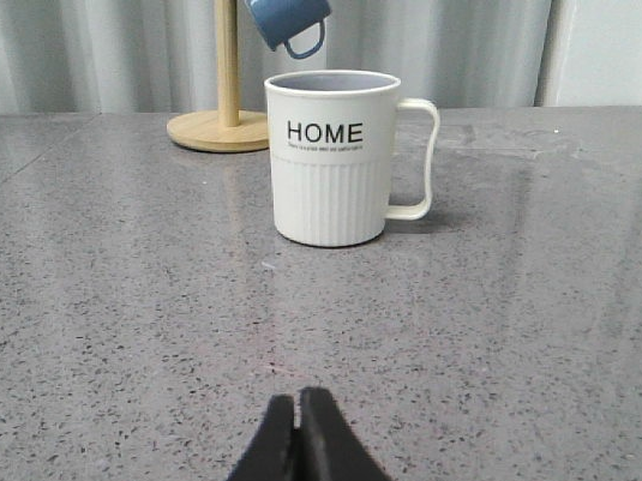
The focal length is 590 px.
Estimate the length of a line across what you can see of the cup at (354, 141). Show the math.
Actual span ~ 11.8 cm
Edges: (349, 70), (362, 242)
Apparent span = sqrt((362 - 349)**2 + (242 - 70)**2) = 172 px
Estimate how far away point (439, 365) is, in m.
0.27
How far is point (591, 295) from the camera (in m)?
0.33
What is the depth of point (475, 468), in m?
0.22
